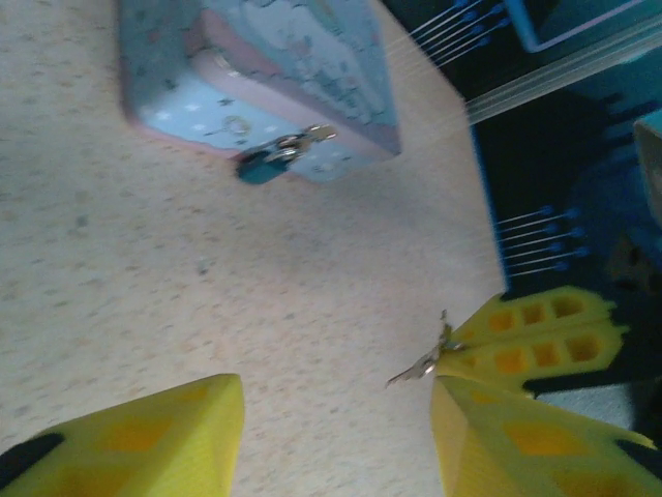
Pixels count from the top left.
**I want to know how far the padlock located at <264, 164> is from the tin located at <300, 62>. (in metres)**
0.063 metres.

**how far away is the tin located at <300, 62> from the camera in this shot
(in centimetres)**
21.4 centimetres.

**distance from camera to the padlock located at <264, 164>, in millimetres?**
247 millimetres.

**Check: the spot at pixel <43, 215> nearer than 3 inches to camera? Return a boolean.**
False

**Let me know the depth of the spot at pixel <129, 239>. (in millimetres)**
193 millimetres.

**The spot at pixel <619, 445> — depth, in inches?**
2.4 inches.

